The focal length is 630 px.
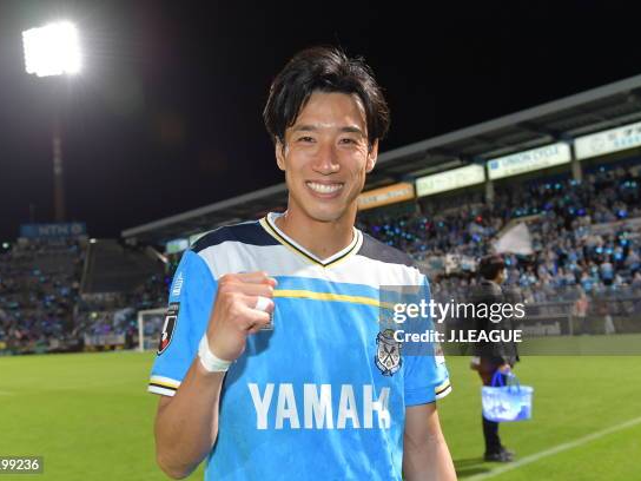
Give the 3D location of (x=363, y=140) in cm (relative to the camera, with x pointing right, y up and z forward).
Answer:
(15, 34, 213)

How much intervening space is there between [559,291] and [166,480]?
18.1m

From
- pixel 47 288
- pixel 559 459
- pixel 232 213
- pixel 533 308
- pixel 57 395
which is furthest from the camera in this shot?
pixel 47 288

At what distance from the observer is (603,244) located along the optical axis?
25.5 meters

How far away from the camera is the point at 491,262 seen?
7.30 metres

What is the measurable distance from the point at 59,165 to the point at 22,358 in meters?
27.3

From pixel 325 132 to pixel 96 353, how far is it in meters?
43.5

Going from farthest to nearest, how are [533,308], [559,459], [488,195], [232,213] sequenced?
[232,213]
[488,195]
[533,308]
[559,459]

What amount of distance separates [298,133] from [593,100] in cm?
2725

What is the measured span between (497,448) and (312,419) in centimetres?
577

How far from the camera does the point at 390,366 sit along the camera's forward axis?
2.09 m

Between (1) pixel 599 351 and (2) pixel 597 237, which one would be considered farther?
(2) pixel 597 237

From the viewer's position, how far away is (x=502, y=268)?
7313 mm

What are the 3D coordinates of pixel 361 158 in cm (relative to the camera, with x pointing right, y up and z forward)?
(14, 28, 211)

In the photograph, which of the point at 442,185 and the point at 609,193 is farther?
the point at 442,185

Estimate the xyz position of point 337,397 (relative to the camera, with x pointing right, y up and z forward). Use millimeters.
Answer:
(53, -489, 1952)

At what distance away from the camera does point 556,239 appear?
27787 millimetres

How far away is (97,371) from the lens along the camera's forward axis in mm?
22753

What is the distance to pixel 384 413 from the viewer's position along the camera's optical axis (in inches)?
80.2

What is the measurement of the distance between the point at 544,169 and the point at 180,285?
1390 inches

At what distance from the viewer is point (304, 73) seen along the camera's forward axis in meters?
2.11

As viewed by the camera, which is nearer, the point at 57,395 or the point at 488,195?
the point at 57,395

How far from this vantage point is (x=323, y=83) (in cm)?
210
